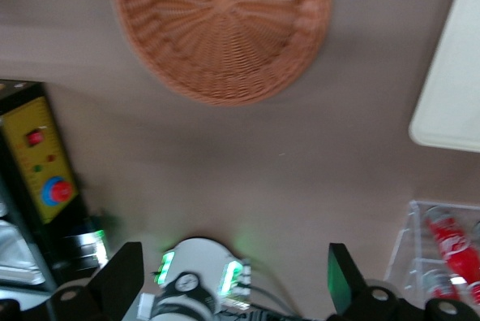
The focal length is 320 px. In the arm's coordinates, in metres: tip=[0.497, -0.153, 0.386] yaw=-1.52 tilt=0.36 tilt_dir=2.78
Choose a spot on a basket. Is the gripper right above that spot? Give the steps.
Basket: pixel (220, 20)
Spot straight below the gripper: (286, 72)
Error right in the image ≈ -0.102 m
Error up in the image ≈ 0.065 m
Image right, in the arm's axes = (cos(yaw), sin(yaw)) = (cos(-1.52), sin(-1.52)) = (0.051, -0.999)
Image up, in the arm's axes = (-sin(yaw), cos(yaw)) = (0.999, 0.051)
Move = error right * image right + error up * image up = -0.102 * (0.051, -0.999) + 0.065 * (0.999, 0.051) = (0.060, 0.105) m
Target = tip + move = (0.497, -0.153) + (0.060, 0.105) = (0.557, -0.048) m
Distance to move = sqrt(0.060^2 + 0.105^2) = 0.121 m
Lined up (within 0.02 m)? 0.121 >= 0.02, so no
